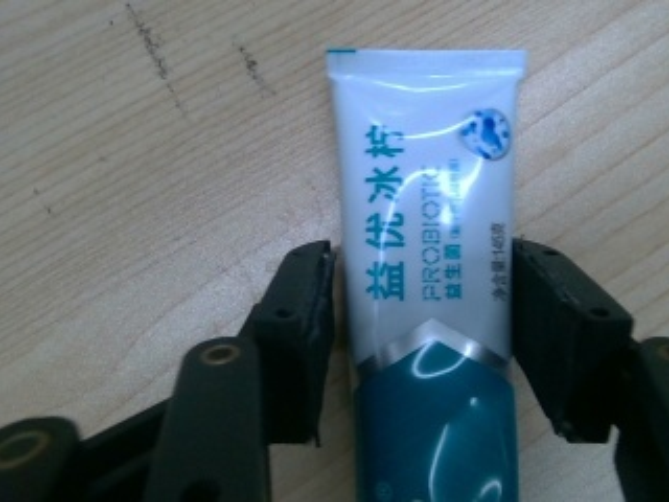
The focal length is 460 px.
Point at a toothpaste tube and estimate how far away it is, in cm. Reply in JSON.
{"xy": [423, 101], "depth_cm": 8.7}
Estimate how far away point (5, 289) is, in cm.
11.7
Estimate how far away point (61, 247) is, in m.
0.118
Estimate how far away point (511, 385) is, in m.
0.086
